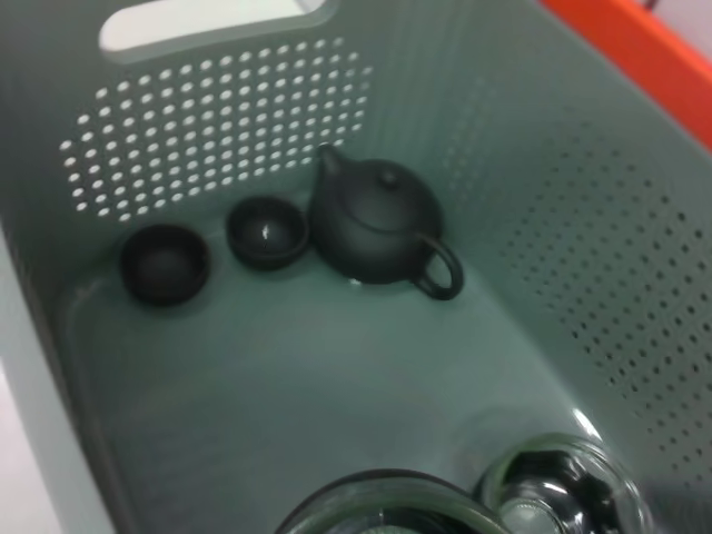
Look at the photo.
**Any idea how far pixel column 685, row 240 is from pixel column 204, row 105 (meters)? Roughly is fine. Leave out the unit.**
0.23

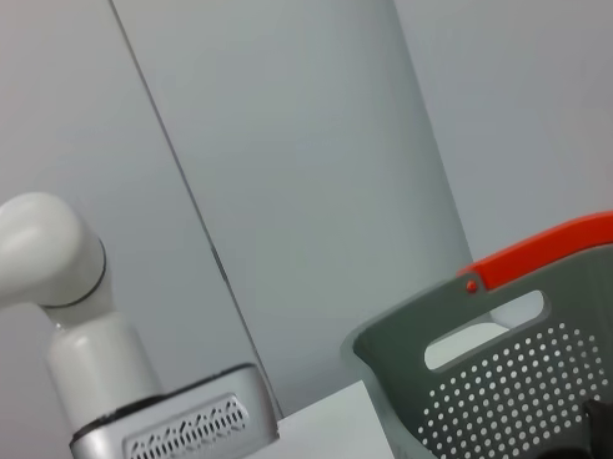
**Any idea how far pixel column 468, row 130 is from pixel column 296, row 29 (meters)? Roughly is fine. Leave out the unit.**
0.22

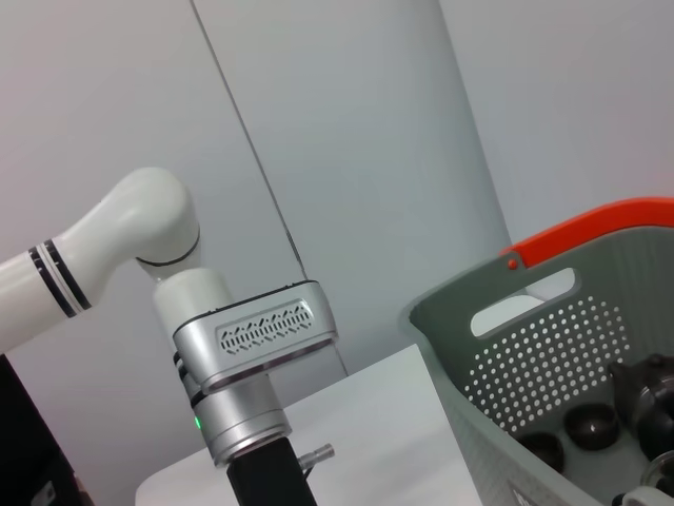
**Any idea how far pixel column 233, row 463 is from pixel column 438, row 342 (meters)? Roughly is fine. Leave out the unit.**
0.21

